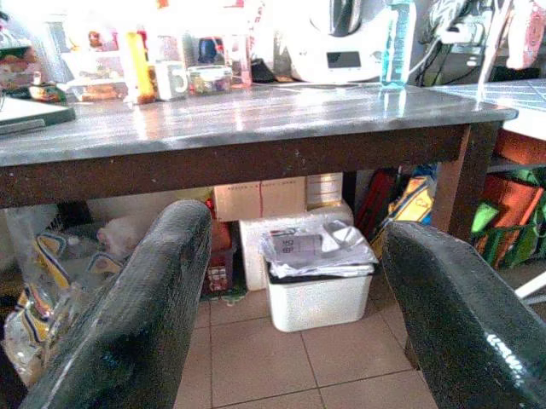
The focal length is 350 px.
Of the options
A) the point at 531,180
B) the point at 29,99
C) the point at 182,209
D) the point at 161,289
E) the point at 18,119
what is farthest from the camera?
the point at 531,180

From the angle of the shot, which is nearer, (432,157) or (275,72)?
(432,157)

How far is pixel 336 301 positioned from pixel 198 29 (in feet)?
3.03

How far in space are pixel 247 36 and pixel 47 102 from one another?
1.849ft

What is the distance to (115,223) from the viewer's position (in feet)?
3.54

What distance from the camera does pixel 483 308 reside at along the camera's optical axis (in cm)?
6.3

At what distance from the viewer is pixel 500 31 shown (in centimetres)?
89.8

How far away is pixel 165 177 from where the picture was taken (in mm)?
558

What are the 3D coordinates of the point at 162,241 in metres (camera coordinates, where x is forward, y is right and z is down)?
(0.076, -0.025, 0.009)

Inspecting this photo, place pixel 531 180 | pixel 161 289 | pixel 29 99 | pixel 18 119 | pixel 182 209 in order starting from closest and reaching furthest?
pixel 161 289
pixel 182 209
pixel 18 119
pixel 29 99
pixel 531 180

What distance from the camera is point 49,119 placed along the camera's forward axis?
0.64 m

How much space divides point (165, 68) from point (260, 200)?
487mm

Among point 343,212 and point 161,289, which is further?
point 343,212

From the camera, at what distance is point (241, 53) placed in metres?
1.00

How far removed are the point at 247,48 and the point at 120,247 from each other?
71.7 centimetres

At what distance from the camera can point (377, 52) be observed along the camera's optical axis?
94.4 cm

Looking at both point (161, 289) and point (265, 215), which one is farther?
point (265, 215)

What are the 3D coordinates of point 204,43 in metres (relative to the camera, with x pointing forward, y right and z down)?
(1.052, -0.214, -0.479)

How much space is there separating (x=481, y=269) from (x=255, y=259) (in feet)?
3.68

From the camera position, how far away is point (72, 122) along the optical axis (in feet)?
2.16

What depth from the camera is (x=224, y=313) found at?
1156mm

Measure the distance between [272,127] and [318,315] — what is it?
704mm

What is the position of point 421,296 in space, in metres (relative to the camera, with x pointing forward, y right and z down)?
(0.081, 0.034, 0.022)
